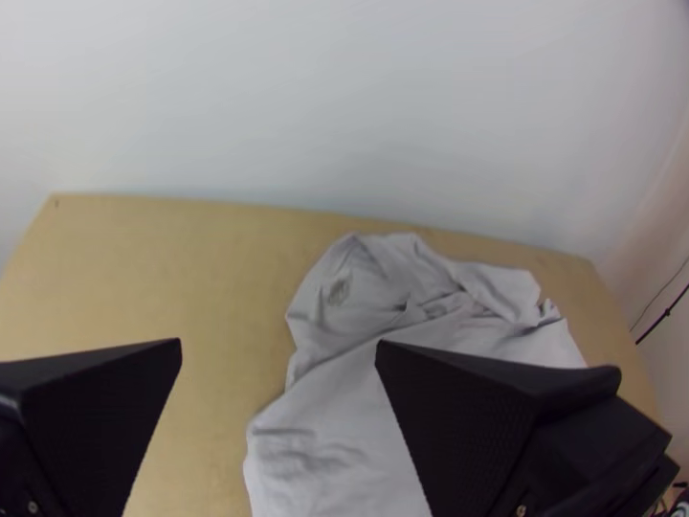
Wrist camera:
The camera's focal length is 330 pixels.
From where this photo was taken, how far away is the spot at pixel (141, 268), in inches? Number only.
12.7
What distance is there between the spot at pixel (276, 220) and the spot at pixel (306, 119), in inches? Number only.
5.7
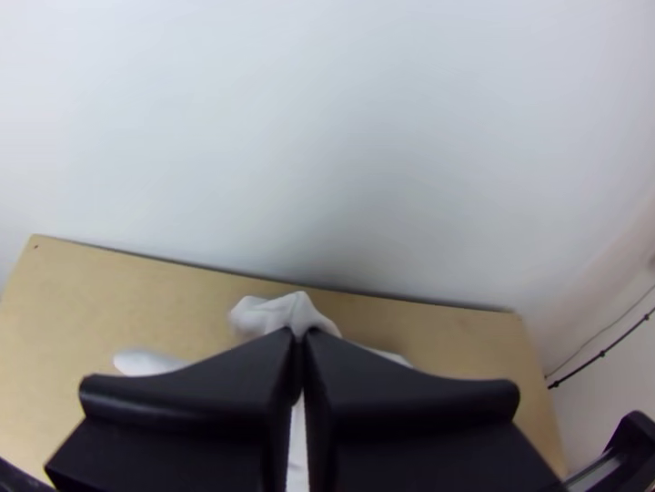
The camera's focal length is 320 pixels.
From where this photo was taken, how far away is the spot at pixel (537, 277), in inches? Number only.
30.2
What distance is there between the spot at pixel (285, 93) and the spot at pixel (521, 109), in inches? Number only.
13.3
